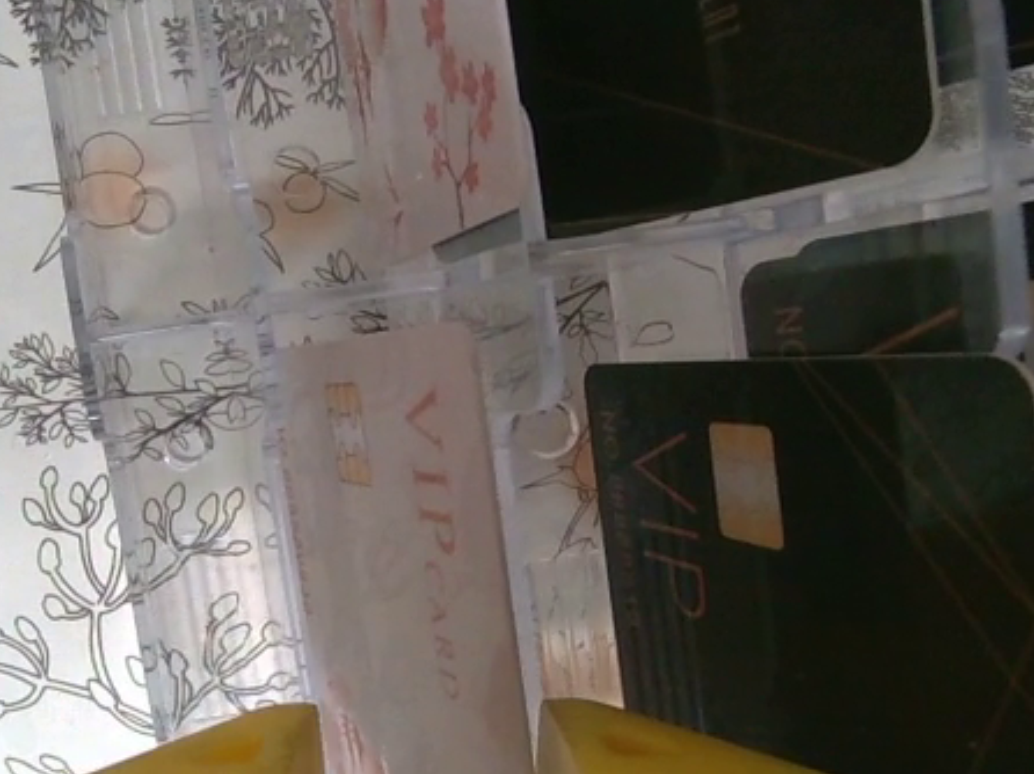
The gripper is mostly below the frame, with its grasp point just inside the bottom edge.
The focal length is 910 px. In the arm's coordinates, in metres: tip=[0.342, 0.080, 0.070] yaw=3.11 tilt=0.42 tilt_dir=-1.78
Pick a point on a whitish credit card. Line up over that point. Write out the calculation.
Whitish credit card: at (402, 538)
Going straight down, the gripper lands at: (430, 742)
Gap right in the picture ≈ -0.003 m
Gap up in the picture ≈ 0.022 m
Picture right, in the arm's axes = (cos(yaw), sin(yaw)) = (cos(3.11), sin(3.11)) = (-1.000, 0.032)
Picture up, in the arm's axes = (-sin(yaw), cos(yaw)) = (-0.032, -1.000)
Move = gap right * picture right + gap up * picture up = -0.003 * (-1.000, 0.032) + 0.022 * (-0.032, -1.000) = (0.002, -0.022) m
Goal = tip + move = (0.342, 0.080) + (0.002, -0.022) = (0.344, 0.058) m
Distance to move = sqrt(0.002^2 + (-0.022)^2) = 0.022 m
Lined up to begin with (within 0.02 m)? 0.022 >= 0.02, so no
